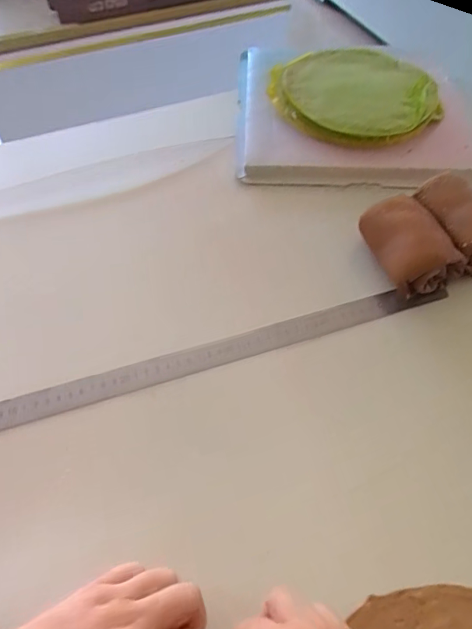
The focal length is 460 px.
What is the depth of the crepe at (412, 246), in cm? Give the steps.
Opposite edges: (377, 203), (440, 287)
Real span ≈ 11.0 cm
Span in the image = √((440 - 377)² + (287 - 203)²) = 105 px
Depth = focal length · real span / span in the image = 460 · 11.0 / 105 = 48.2 cm
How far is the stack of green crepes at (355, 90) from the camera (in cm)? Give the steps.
Opposite edges: (267, 94), (439, 94)
Real span ≈ 23.3 cm
Span in the image = 439 - 267 = 172 px
Depth = focal length · real span / span in the image = 460 · 23.3 / 172 = 62.3 cm
